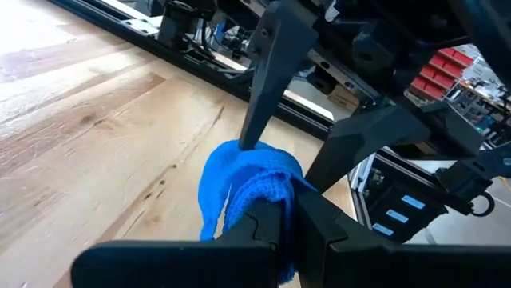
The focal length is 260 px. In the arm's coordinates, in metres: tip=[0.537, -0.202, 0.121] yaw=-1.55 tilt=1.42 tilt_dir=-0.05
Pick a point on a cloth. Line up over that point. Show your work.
Cloth: pixel (249, 175)
Going straight down, the gripper lands at: (281, 191)
Error right in the image ≈ -0.017 m
Error up in the image ≈ -0.006 m (measured in the arm's xy plane; from this camera angle, the point appears above the landing spot)
Image right, in the arm's axes = (cos(yaw), sin(yaw)) = (cos(-1.55), sin(-1.55)) = (0.021, -1.000)
Image up, in the arm's axes = (-sin(yaw), cos(yaw)) = (1.000, 0.021)
Move = error right × image right + error up × image up = -0.017 × (0.021, -1.000) + (-0.006) × (1.000, 0.021) = (-0.006, 0.017) m
Goal = tip + move = (0.537, -0.202) + (-0.006, 0.017) = (0.531, -0.185) m
Distance to move = √((-0.006)² + 0.017²) = 0.018 m
Lined up before moving (within 0.02 m)? 0.018 < 0.02, so yes
